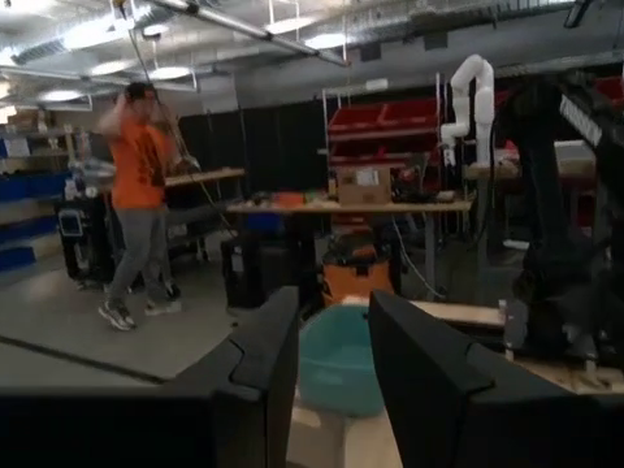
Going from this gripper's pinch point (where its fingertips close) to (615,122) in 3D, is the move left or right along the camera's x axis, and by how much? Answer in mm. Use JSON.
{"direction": "right", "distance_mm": 343}

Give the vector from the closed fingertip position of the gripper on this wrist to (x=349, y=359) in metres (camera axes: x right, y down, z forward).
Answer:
(0.052, 0.182, 0.569)

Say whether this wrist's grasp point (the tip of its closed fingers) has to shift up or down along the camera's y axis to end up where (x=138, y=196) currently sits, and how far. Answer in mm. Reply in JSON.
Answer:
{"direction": "up", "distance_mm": 280}

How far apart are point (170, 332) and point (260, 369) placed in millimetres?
3108

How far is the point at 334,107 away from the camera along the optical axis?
14.435ft

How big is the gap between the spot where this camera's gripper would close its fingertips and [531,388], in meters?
0.056

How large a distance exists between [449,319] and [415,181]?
88.72 inches

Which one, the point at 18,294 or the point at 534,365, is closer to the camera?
the point at 534,365

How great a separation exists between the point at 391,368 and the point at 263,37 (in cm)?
522.6

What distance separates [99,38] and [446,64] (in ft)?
13.168

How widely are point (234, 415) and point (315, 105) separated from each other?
15.057 ft

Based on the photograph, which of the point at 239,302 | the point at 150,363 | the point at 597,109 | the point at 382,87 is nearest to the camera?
the point at 597,109

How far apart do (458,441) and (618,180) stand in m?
0.501

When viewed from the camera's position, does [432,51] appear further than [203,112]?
No

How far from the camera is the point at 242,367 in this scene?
64mm

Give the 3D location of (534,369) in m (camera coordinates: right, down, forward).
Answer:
(0.329, 0.201, 0.622)

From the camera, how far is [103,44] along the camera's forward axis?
17.166ft

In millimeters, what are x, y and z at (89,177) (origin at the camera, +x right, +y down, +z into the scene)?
(-2045, -519, 3796)

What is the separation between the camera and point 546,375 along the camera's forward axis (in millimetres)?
609

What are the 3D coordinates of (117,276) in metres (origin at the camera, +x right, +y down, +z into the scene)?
(-1.446, 0.314, 3.082)

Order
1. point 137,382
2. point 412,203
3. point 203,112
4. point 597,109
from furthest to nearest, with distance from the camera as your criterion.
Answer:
point 203,112
point 412,203
point 137,382
point 597,109

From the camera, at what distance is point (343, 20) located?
191.20 inches

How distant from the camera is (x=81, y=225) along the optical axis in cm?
385.0

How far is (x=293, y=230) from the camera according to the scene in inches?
133.09

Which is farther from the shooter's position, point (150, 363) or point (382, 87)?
point (382, 87)

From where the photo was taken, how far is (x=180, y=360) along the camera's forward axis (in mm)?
2521

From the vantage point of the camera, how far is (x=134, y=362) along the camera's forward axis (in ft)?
8.325
